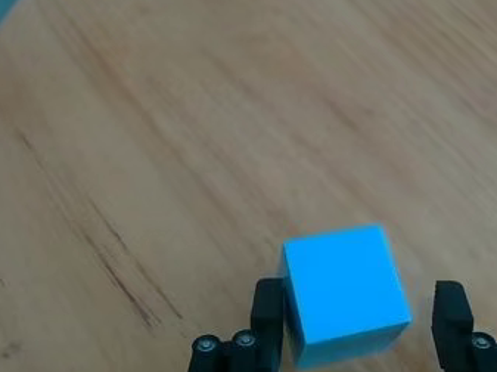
Tell me if the light blue cube at <348, 304> would slide into a 7.1 centimetres opening without touching the sides. Answer in JSON.
=> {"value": true}
Depth to the light blue cube at <348, 304>, please. Answer in cm. A rough figure will do. Answer in JSON.
=> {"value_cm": 16}
